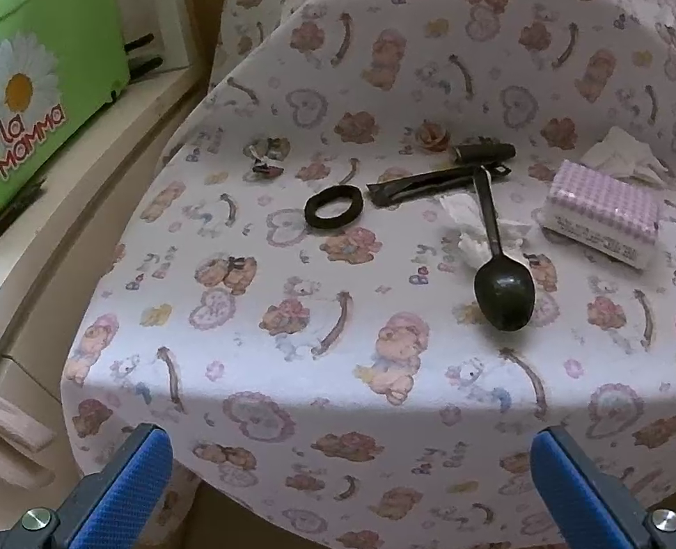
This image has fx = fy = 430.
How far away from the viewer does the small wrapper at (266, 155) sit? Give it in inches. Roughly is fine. Close to 13 inches.
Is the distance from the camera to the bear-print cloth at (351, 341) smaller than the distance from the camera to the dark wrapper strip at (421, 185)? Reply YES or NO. YES
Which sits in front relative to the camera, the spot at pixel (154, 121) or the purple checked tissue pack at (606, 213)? Closer: the purple checked tissue pack at (606, 213)
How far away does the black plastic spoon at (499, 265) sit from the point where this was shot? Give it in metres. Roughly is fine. It's about 0.20 metres away.
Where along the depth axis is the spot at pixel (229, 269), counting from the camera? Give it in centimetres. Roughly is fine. Around 24 centimetres.
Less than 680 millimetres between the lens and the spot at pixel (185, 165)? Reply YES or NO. YES
